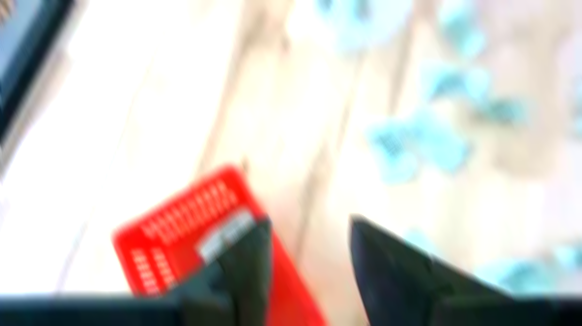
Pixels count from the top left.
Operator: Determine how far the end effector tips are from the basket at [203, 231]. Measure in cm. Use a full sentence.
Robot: From the fingertips, the distance to the basket at [203, 231] comes to 19.8 cm.
